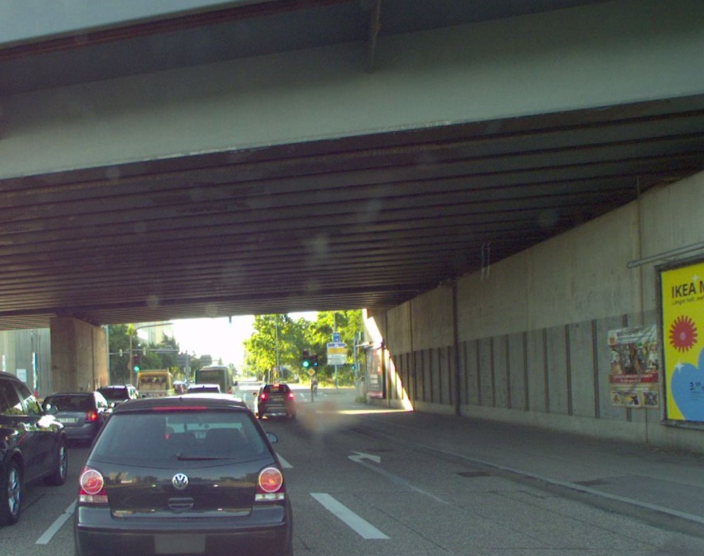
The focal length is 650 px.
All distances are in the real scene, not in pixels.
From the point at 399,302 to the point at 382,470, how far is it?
76.3ft

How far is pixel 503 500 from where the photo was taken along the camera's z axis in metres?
8.90

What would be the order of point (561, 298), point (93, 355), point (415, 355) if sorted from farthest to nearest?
point (93, 355)
point (415, 355)
point (561, 298)

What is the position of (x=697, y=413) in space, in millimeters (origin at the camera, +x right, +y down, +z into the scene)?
(5225, 2244, 12131)

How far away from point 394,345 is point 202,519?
27.5m

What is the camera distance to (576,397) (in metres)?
16.0

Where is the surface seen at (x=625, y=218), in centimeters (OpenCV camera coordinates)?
(480, -98, 1449)

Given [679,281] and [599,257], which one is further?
[599,257]

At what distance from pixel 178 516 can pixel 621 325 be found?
11.9 metres

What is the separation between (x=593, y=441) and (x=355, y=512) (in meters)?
8.01

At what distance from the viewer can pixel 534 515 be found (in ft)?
26.1

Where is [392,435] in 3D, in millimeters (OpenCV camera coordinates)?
(916, 4031, 17282)

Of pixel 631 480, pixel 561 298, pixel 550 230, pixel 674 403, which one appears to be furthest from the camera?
pixel 550 230

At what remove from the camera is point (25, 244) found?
15.0m

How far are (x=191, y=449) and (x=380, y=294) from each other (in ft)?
86.0

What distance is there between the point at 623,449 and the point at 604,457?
124 cm

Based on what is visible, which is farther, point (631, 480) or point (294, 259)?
point (294, 259)

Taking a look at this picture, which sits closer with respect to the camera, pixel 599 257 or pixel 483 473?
pixel 483 473

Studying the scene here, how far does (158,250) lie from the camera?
16.4m

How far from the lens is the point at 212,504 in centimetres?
418

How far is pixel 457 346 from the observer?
23.2 meters

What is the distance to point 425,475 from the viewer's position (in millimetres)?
11017

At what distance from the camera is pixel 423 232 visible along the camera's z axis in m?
17.7
